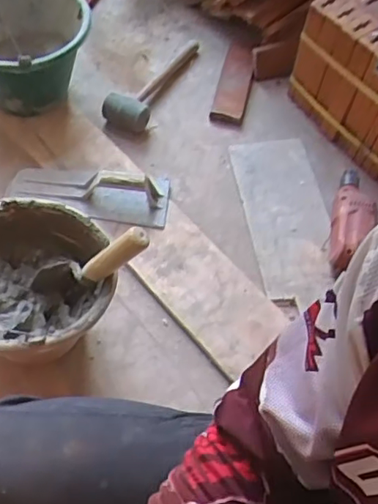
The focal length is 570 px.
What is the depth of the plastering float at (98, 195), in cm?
103.7
